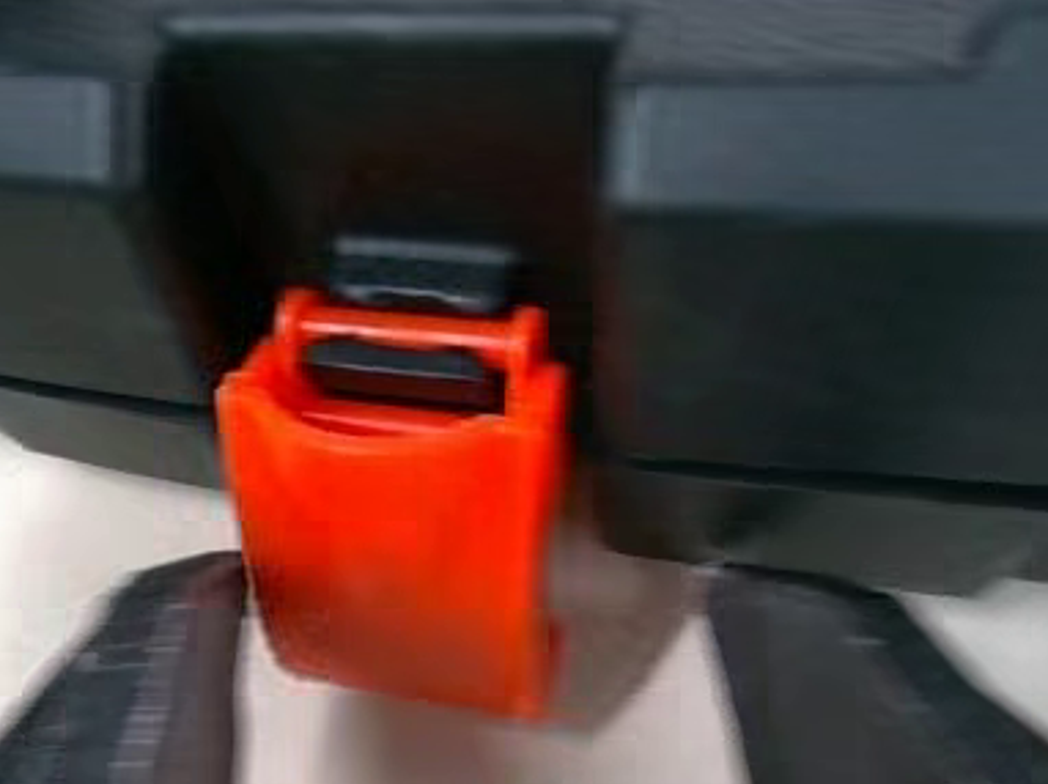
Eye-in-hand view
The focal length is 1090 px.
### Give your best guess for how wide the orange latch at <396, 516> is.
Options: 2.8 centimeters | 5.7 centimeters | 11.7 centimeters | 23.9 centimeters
2.8 centimeters

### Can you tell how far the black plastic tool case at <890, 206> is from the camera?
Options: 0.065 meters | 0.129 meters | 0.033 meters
0.065 meters

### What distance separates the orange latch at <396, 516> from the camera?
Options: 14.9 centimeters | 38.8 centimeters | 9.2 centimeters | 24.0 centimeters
9.2 centimeters

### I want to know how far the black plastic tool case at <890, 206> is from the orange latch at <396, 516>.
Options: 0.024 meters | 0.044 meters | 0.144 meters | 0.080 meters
0.044 meters

